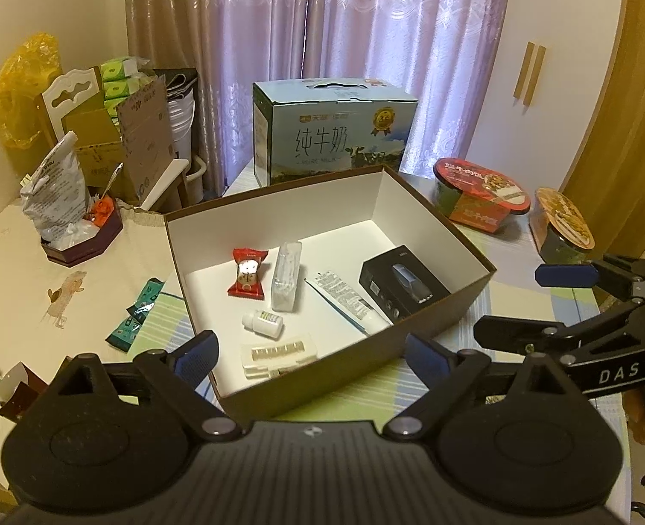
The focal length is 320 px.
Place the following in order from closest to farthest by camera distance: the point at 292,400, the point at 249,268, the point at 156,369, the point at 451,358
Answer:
the point at 156,369, the point at 451,358, the point at 292,400, the point at 249,268

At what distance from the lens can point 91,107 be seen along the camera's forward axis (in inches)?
35.37

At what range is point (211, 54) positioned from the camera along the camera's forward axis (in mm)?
1209

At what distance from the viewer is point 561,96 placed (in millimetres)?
601

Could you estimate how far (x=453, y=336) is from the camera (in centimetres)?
42.0

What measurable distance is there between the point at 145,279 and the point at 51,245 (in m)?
0.386

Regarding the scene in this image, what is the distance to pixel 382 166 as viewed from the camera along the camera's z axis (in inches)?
19.21

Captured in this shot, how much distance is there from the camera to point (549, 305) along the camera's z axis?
0.473 metres

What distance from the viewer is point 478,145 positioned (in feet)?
4.081

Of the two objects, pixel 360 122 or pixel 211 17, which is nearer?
pixel 360 122

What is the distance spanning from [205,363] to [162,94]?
132.0cm

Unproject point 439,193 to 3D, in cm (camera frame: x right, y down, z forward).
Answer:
(22.8, -13.4, 58.2)

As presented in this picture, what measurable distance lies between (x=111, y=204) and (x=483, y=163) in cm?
143.2

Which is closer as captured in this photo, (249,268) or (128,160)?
(249,268)

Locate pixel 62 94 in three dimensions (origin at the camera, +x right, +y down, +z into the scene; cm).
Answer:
(-103.1, -66.8, 81.3)

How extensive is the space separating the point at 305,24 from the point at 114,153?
37.42 inches

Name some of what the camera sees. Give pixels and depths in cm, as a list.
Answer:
- crumpled bag [57,187]: 73.6 cm
- black carton [403,283]: 41.7 cm
- blue milk carton [333,134]: 49.5 cm
- white tube [347,301]: 42.2 cm
- table [523,293]: 48.7 cm
- red snack packet [247,273]: 42.4 cm

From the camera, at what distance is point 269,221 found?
1.487 ft
